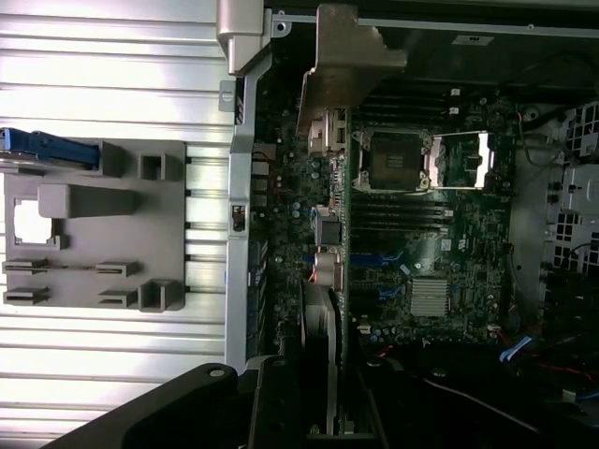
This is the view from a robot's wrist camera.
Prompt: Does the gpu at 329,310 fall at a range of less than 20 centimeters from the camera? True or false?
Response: True

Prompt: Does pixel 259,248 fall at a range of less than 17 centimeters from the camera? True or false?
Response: False

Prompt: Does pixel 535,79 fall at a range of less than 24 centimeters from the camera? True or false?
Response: False

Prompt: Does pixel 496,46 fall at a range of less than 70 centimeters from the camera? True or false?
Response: True

